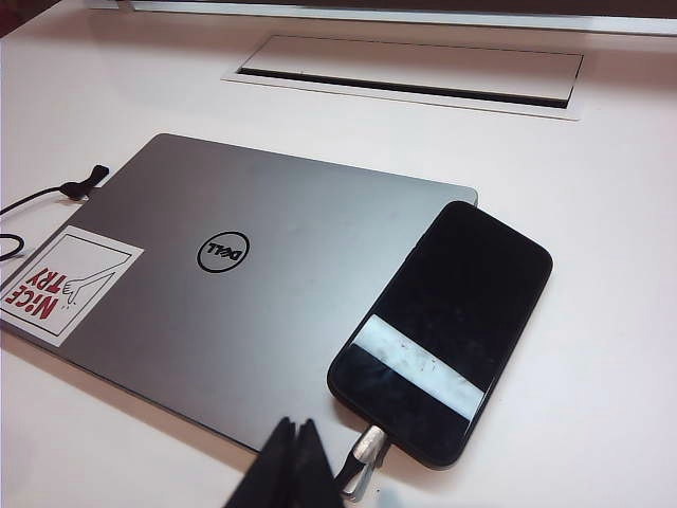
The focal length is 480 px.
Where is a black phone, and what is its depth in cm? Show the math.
Pixel: (444, 323)
Edge pixels: (381, 292), (503, 369)
Apparent span = √((503 − 381)² + (369 − 292)²) = 144 px
Real span ≈ 8.0 cm
Distance = focal length × real span / apparent span = 480 × 8.0 / 144 = 26.7 cm
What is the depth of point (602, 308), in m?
0.30
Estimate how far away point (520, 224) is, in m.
0.35
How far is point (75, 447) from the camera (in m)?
0.30
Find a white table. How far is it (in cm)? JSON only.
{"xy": [603, 159], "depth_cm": 38.3}
